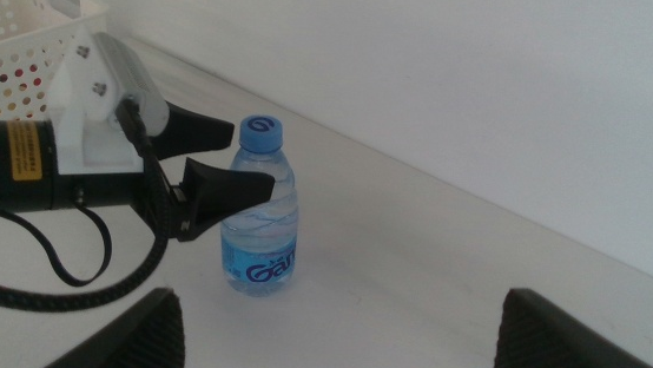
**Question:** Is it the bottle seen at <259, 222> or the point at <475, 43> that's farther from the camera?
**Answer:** point at <475, 43>

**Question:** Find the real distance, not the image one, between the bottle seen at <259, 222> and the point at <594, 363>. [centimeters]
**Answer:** 35

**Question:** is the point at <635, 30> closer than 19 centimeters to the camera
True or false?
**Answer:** false

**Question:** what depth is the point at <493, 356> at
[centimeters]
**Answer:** 45

